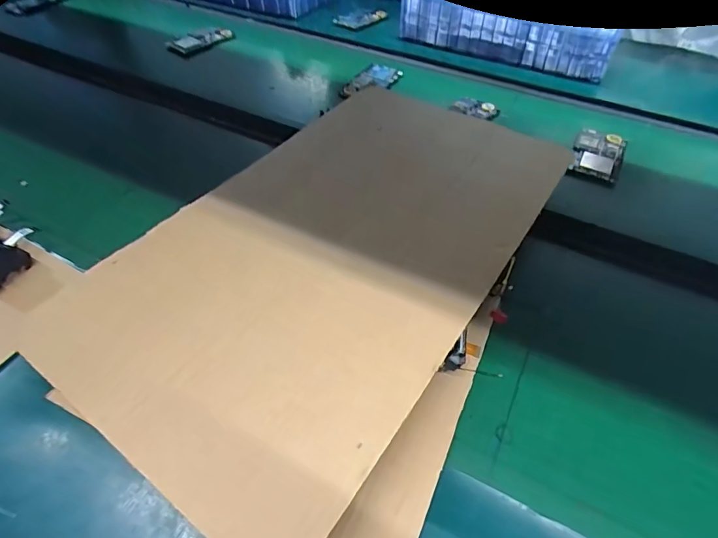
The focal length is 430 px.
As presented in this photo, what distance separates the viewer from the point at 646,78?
0.900 m

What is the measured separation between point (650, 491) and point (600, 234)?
27.6 cm

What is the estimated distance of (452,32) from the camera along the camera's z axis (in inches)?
30.58

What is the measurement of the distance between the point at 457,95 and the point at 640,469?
57.2 centimetres

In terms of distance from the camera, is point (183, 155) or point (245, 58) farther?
point (183, 155)

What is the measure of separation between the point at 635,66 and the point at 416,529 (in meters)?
0.993

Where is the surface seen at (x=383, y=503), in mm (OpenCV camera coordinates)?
(17, 161, 300)

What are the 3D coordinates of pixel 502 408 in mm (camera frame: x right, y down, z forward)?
(120, 117, 363)

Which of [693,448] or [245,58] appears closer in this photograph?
[693,448]

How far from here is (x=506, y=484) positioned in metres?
0.323

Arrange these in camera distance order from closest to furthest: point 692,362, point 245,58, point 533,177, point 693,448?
point 693,448 → point 533,177 → point 692,362 → point 245,58

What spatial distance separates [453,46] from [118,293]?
70.0 centimetres

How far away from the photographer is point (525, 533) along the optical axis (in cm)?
29.4

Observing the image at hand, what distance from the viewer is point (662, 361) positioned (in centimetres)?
51.6

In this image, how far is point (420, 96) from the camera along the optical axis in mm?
692

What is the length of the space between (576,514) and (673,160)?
1.673 feet

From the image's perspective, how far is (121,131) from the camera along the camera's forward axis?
2.715 feet

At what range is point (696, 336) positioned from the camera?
49.9 cm

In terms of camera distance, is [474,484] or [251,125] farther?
[251,125]

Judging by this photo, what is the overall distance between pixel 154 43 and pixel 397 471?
0.786m

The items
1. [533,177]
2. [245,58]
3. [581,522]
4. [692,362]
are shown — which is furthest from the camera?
[245,58]

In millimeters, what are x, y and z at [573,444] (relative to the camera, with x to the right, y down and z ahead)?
(171, 140, 347)

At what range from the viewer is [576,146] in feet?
2.007
